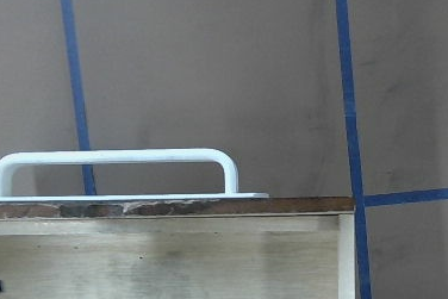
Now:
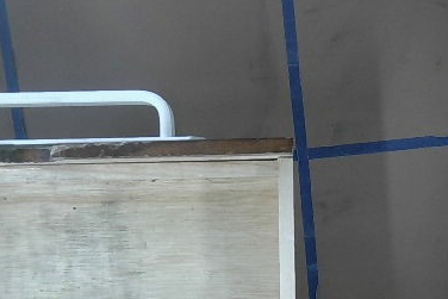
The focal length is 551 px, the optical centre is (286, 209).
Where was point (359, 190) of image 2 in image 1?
[415, 237]
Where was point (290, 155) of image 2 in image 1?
[351, 212]
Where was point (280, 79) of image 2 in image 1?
[337, 128]
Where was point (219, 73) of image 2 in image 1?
[278, 123]
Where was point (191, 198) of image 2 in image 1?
[251, 249]
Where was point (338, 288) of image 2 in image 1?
out of view
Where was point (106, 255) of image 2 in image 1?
out of view
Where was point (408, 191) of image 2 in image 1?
out of view
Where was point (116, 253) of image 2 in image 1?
out of view
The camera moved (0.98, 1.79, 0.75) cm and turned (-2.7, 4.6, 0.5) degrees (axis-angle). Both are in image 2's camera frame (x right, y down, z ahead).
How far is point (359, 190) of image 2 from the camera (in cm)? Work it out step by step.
In image 1: (415, 237)
Lens distortion: small
Corrected for the turn = (415, 237) rotated by (2.7, -4.6, -0.5) degrees = (369, 210)
Parallax in y = 210 - 190 = 20 px
Pixels from centre = 210 - 209 = 1 px
Depth = (focal length * move down - pixels from centre * move ahead) / parallax = (551 * 1.79 - 1 * 0.75) / 20 = (986.29 - 0.75) / 20 = 985.54 / 20 = 49.3 cm
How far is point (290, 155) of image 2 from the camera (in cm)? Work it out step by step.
In image 1: (351, 212)
Lens distortion: small
Corrected for the turn = (351, 212) rotated by (2.7, -4.6, -0.5) degrees = (306, 186)
Parallax in y = 186 - 155 = 31 px
Pixels from centre = 186 - 209 = -23 px
Depth = (focal length * move down - pixels from centre * move ahead) / parallax = (551 * 1.79 - (-23) * 0.75) / 31 = (986.29 - (-17.25)) / 31 = 1003.54 / 31 = 32.4 cm
